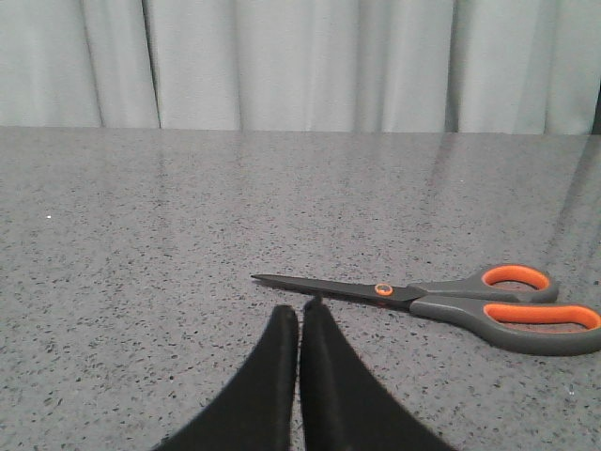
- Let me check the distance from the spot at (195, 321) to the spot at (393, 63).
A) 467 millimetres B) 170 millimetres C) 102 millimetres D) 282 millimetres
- A
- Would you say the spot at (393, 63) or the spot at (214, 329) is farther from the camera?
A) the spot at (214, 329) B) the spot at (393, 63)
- B
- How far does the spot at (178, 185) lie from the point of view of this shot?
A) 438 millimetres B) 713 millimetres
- A
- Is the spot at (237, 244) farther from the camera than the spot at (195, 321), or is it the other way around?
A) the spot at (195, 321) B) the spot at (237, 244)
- B
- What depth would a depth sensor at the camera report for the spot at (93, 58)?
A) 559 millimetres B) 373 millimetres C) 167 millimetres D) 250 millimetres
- A
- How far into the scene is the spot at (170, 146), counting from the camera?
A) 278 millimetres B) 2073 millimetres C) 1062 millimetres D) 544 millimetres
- D
